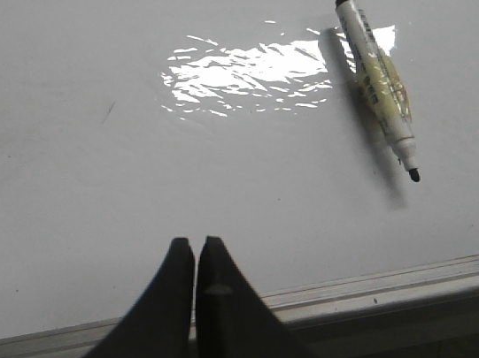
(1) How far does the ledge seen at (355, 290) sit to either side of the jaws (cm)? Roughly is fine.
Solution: 9 cm to the right
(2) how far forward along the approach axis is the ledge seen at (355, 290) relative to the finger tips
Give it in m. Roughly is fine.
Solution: 0.09 m
